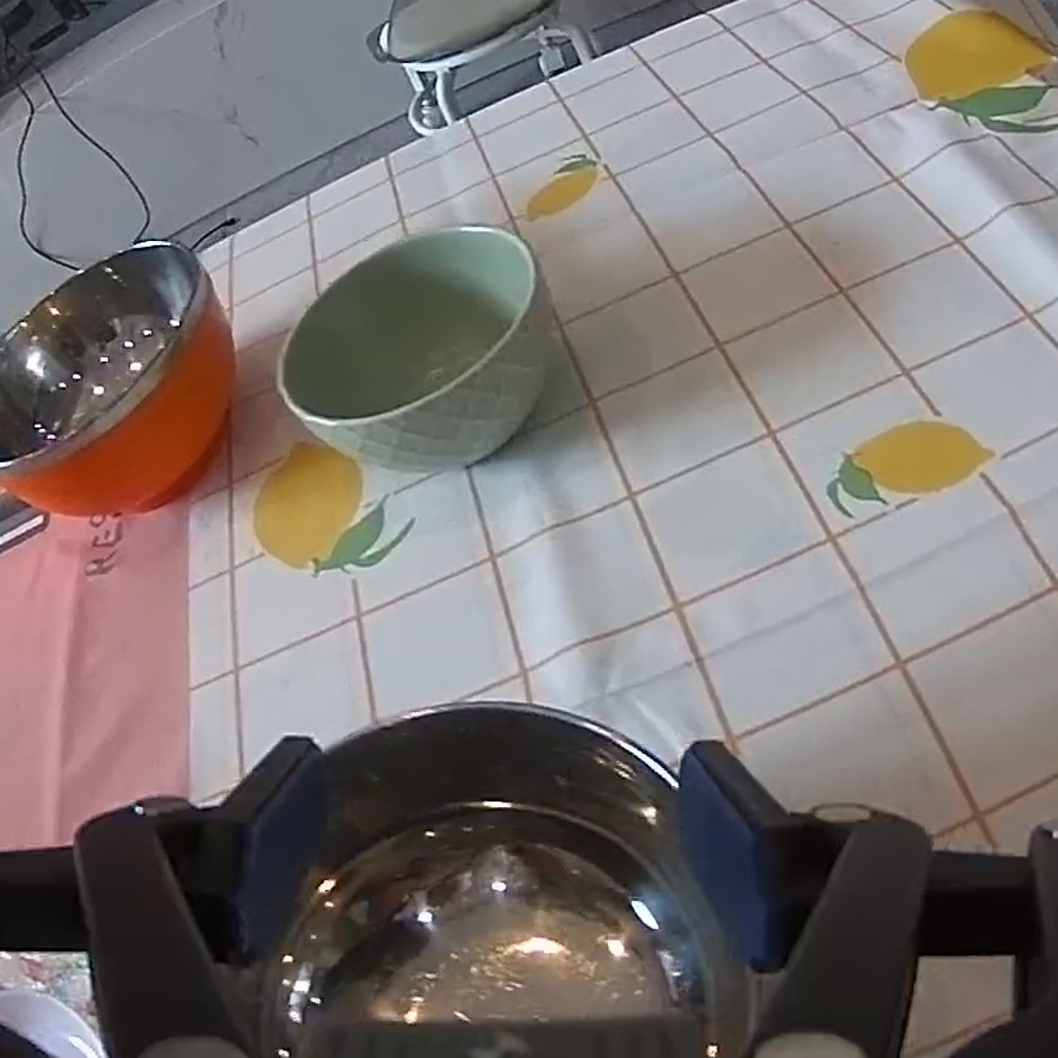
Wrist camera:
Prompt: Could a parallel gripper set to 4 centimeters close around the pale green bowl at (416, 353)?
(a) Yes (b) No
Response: b

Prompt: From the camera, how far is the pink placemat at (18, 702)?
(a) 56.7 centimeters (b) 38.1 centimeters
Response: b

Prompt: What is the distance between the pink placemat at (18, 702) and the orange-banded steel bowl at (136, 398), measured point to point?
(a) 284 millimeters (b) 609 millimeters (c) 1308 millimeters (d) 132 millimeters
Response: d

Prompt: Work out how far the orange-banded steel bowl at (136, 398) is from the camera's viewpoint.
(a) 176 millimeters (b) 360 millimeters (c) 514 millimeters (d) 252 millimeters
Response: b

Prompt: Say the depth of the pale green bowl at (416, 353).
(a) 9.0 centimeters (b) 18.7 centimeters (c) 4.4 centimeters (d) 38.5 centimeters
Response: d

